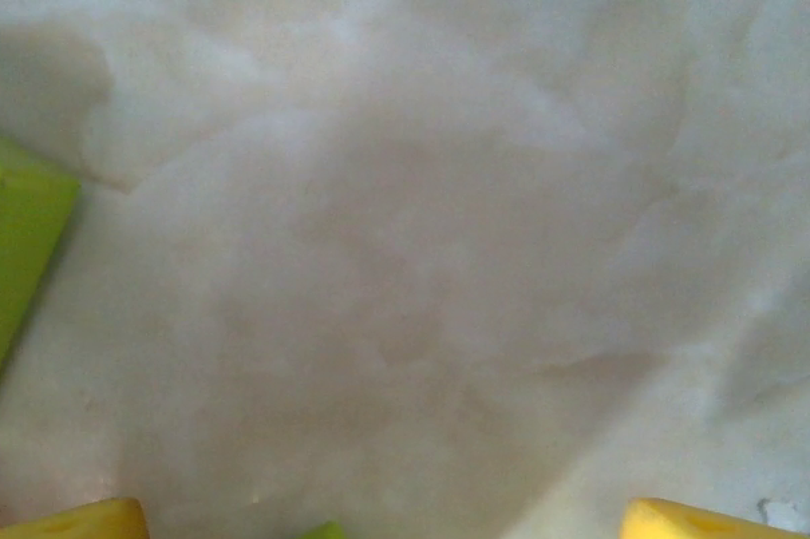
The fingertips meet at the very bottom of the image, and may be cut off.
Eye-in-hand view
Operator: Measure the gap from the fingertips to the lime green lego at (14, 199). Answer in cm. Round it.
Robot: 8cm
